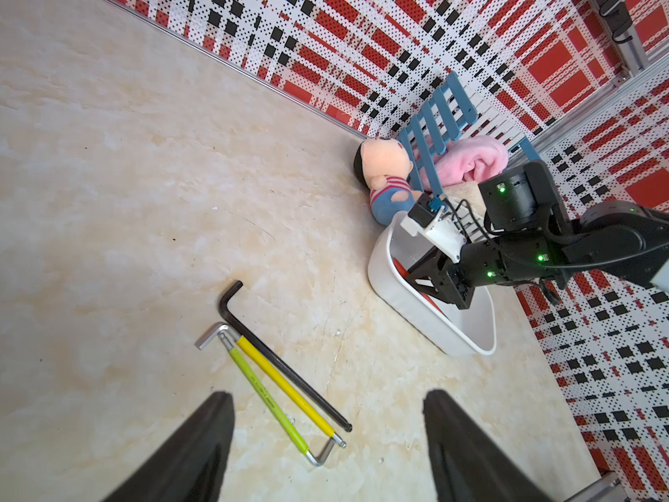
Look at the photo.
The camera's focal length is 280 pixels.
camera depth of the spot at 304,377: 32 cm
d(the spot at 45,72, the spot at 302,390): 45 cm
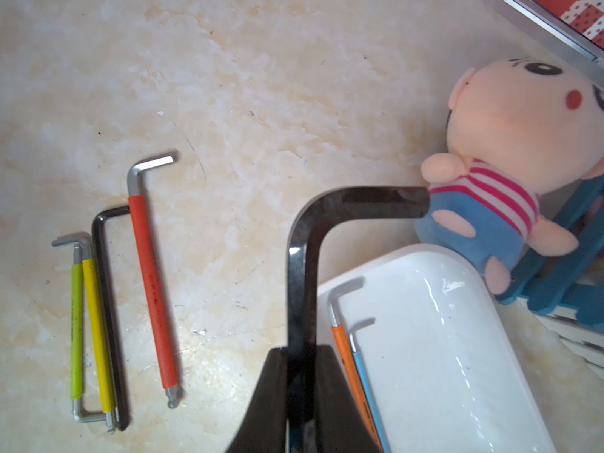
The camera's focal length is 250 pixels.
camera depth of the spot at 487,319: 21 cm
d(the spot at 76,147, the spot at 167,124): 10 cm
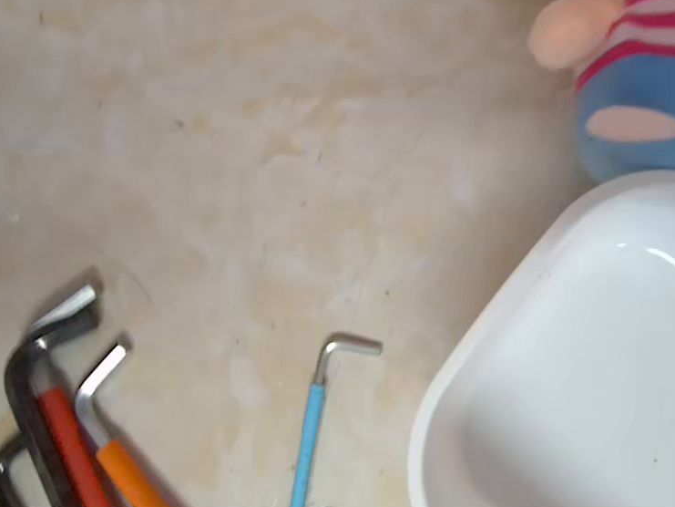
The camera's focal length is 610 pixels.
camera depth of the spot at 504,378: 28 cm
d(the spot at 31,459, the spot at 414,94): 26 cm
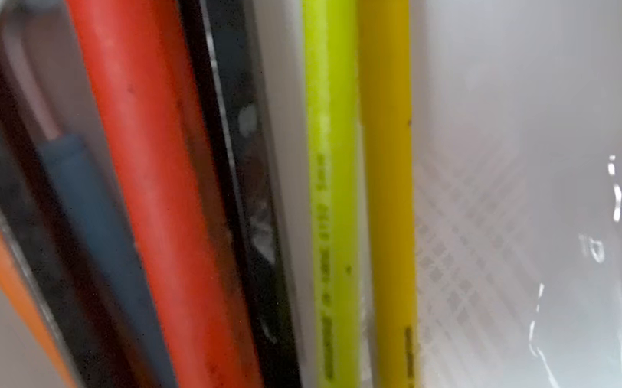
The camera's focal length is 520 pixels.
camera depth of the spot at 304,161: 10 cm
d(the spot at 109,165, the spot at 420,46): 6 cm
